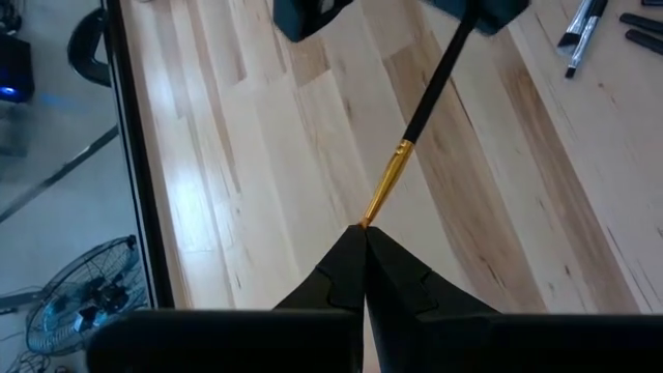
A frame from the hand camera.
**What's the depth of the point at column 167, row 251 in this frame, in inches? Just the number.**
15.6

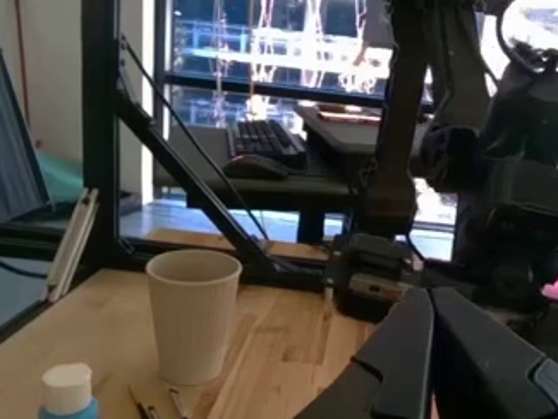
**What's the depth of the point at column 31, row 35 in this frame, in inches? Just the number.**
138.3

